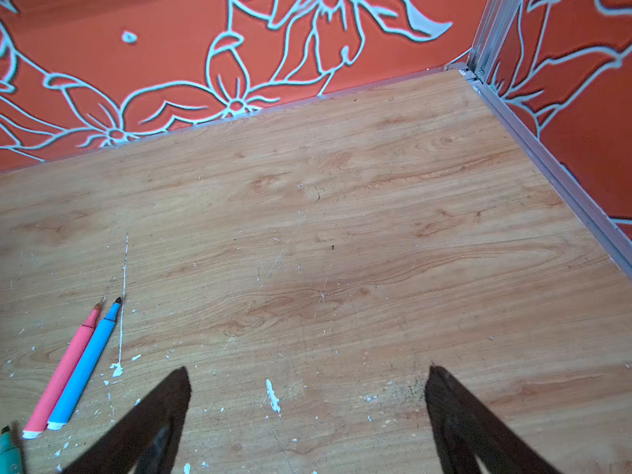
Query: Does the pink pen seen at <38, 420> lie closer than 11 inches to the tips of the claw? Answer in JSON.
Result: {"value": false}
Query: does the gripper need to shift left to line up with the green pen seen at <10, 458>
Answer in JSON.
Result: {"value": true}
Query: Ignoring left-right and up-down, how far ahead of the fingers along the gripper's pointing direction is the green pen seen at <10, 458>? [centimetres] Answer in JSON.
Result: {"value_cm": 7.3}
